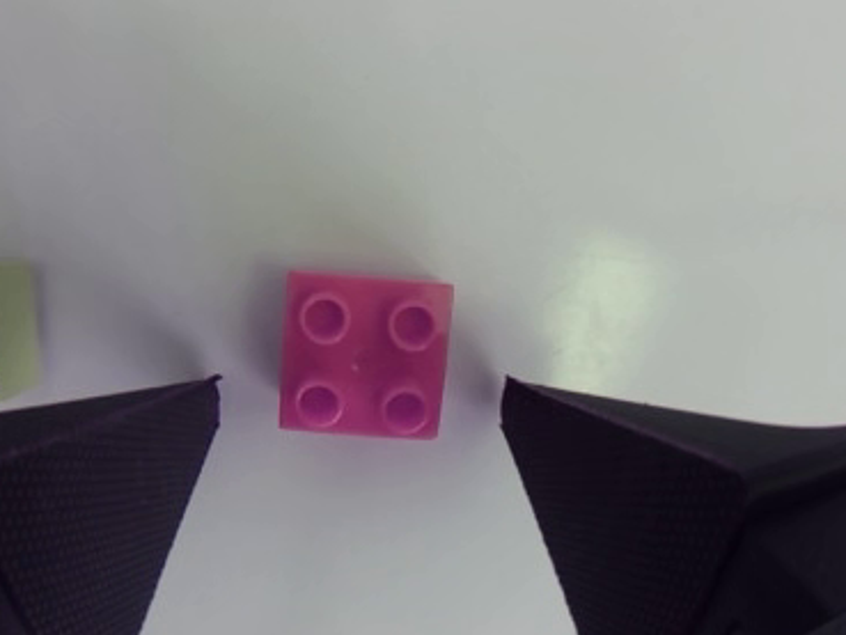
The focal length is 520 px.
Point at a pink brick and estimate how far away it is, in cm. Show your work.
Location: (367, 351)
Opposite edges: (282, 350), (445, 361)
Span in the image = √((445 − 282)² + (361 − 350)²) = 163 px
True span ≈ 3.1 cm
Distance from the camera = focal length × true span / span in the image = 520 × 3.1 / 163 = 9.9 cm
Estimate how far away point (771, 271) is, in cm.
11.9
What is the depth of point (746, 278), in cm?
11.8
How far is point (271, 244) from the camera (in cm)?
11.6
